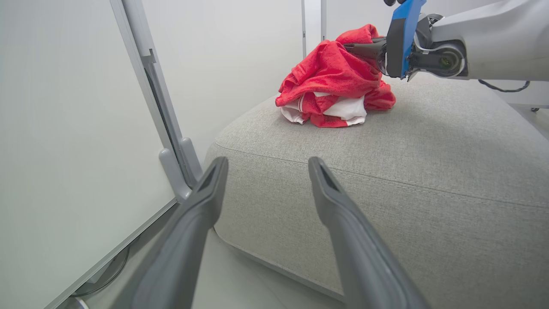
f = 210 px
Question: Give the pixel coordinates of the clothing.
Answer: x=330, y=73

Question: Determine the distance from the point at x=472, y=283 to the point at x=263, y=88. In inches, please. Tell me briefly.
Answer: About 37.4 inches apart.

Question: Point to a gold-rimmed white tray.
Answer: I don't see the gold-rimmed white tray anywhere in the frame.

